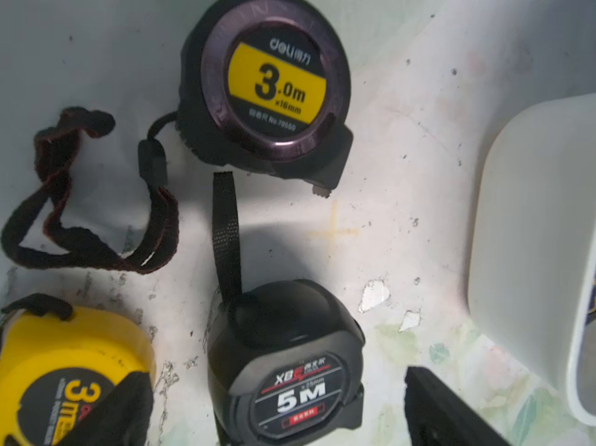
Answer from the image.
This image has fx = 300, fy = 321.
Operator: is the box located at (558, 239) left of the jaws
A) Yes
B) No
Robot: B
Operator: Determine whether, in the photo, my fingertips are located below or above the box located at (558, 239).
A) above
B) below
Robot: B
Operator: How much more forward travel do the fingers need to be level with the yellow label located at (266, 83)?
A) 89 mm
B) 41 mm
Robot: B
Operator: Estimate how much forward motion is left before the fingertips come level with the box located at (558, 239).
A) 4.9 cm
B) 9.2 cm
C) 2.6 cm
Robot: A
